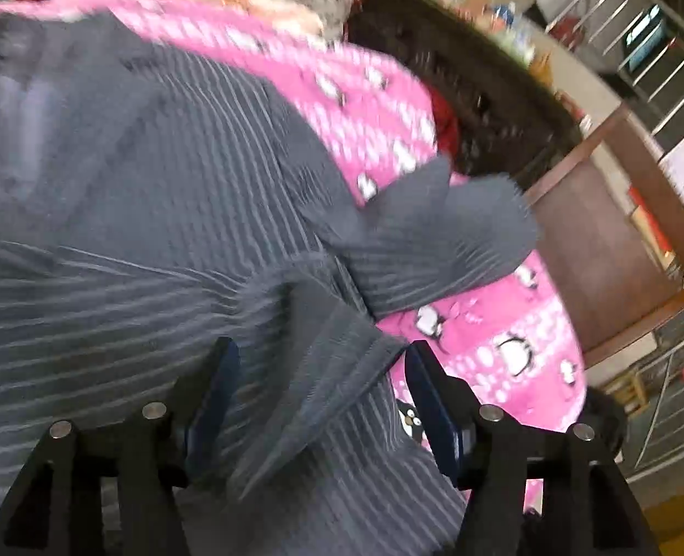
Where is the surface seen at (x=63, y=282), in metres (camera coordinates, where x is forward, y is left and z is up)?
(0.118, 0.129, -0.004)

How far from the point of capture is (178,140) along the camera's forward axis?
7.01 inches

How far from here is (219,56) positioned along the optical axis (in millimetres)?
248

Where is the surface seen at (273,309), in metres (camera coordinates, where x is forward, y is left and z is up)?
(0.180, 0.037, -0.017)

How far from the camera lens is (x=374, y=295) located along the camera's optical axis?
0.219m

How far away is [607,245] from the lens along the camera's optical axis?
19.21 inches

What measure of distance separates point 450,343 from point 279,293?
191mm

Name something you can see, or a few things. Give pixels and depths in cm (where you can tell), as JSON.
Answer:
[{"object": "dark carved headboard", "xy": [463, 88], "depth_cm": 74.6}, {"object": "brown wooden board", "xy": [594, 247], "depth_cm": 50.6}, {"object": "pink penguin blanket", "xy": [489, 346], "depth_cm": 32.2}, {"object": "grey pinstriped jacket", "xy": [105, 213], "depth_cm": 14.4}, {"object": "cloth", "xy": [319, 346]}, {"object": "folded sleeve", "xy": [435, 235], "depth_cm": 26.3}]

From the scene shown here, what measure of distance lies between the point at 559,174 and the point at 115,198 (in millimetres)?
692

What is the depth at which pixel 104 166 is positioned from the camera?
14.6 cm

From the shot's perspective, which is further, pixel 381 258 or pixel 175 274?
pixel 381 258

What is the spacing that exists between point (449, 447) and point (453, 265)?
23.1cm

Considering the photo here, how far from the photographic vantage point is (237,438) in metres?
0.140

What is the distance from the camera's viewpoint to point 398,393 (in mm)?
239

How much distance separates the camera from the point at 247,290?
0.185 metres

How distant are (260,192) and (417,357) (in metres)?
0.146

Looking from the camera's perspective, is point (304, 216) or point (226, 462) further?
point (304, 216)

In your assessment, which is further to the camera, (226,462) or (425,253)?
(425,253)
